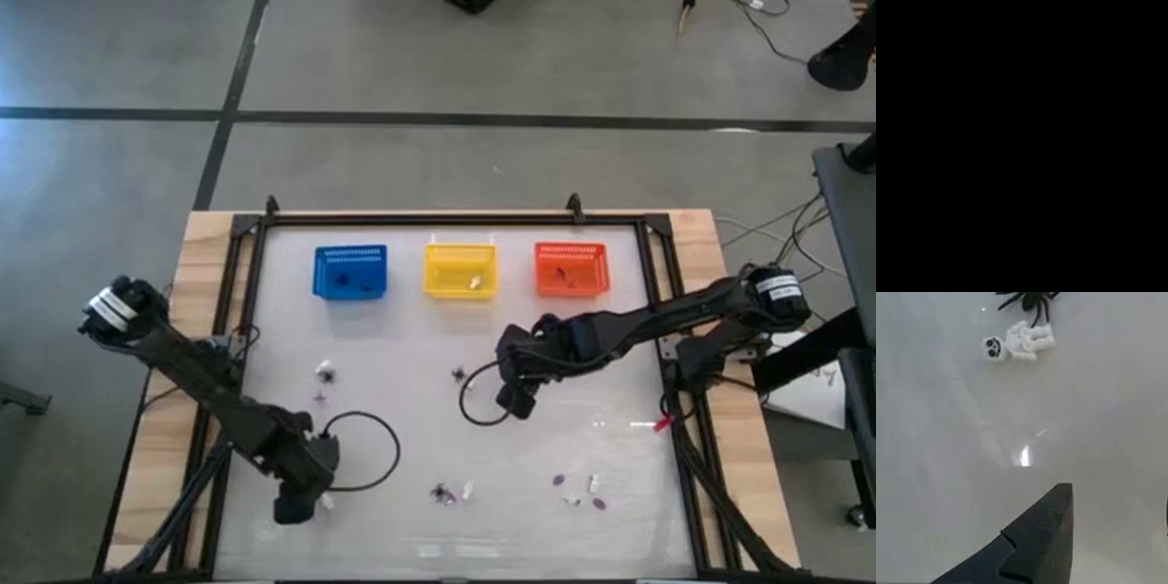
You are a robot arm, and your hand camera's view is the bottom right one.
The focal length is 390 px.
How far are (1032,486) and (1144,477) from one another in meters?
0.055

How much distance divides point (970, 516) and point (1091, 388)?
0.087 metres

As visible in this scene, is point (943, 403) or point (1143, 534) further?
point (943, 403)

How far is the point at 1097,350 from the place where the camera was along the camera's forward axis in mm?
188

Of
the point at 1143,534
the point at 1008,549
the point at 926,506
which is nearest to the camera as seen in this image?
the point at 1008,549

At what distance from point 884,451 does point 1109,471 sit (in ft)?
0.365

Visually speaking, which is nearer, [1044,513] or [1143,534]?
[1044,513]

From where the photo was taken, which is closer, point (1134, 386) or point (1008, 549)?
point (1008, 549)

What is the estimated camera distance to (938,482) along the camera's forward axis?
20.0 centimetres

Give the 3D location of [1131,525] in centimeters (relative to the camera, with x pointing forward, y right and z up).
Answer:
(18.2, 5.3, -4.3)

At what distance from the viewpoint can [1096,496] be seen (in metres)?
0.186

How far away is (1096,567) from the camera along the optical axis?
7.28 inches

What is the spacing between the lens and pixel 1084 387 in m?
0.189

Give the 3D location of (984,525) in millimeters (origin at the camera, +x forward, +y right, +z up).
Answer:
(196, -17, -43)

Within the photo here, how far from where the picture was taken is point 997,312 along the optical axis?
0.198 m

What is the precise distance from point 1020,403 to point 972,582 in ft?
0.460

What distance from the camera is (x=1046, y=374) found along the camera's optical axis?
19.2 cm

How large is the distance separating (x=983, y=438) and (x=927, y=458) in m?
0.029

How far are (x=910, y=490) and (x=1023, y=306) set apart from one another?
0.106m

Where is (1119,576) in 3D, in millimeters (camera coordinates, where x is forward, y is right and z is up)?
(183, 48, -68)

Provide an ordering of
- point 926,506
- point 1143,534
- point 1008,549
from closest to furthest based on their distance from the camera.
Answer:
point 1008,549 → point 1143,534 → point 926,506

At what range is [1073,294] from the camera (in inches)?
7.53

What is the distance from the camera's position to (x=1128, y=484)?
18.3 centimetres
